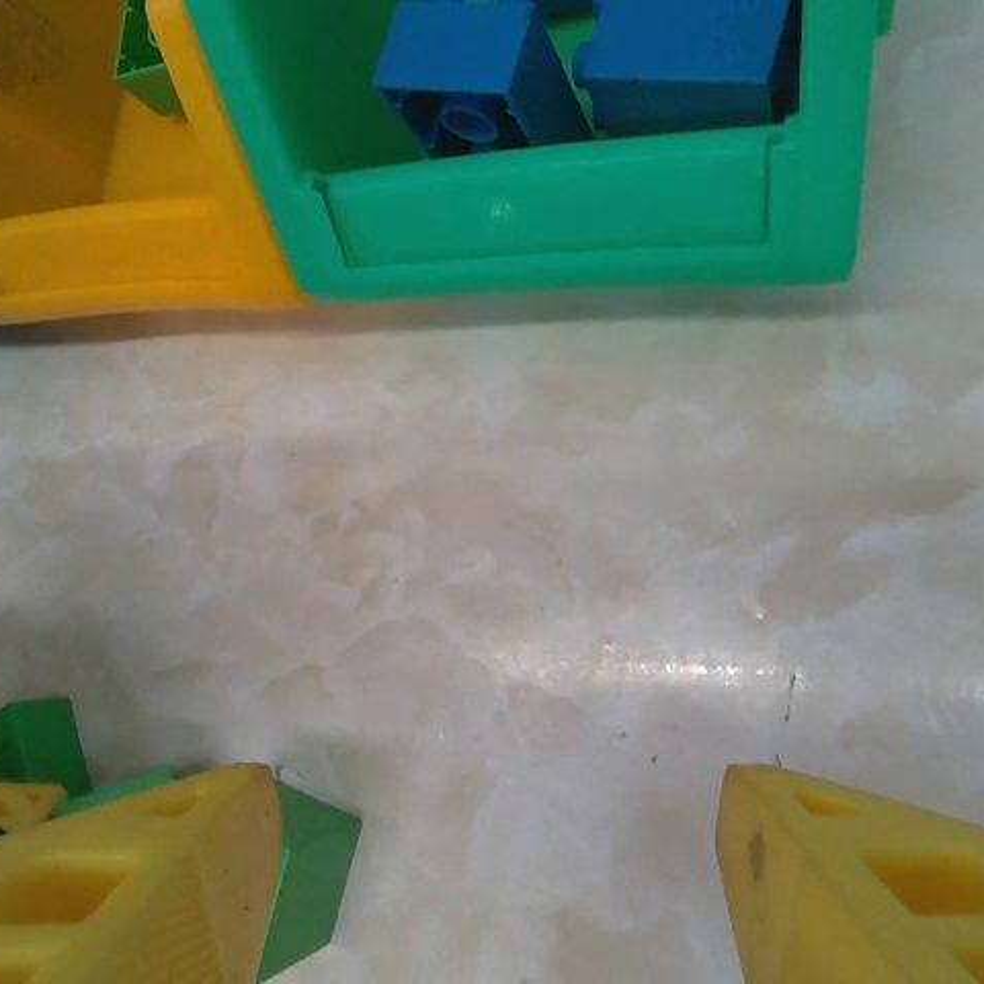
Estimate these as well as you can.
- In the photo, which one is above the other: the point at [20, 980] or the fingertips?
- the fingertips
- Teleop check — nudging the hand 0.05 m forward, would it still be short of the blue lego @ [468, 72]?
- yep
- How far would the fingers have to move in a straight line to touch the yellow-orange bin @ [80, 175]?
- approx. 25.4 cm
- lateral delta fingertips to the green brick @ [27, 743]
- 13.1 cm left
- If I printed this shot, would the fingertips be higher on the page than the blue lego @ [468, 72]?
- nope
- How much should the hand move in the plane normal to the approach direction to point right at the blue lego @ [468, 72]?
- 0.5 cm left; 8.0 cm up
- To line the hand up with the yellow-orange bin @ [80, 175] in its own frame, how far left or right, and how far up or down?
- 13.3 cm left; 5.5 cm up
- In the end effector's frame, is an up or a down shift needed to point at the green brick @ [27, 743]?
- down
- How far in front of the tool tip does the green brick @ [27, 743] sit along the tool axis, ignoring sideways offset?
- approx. 10.4 cm
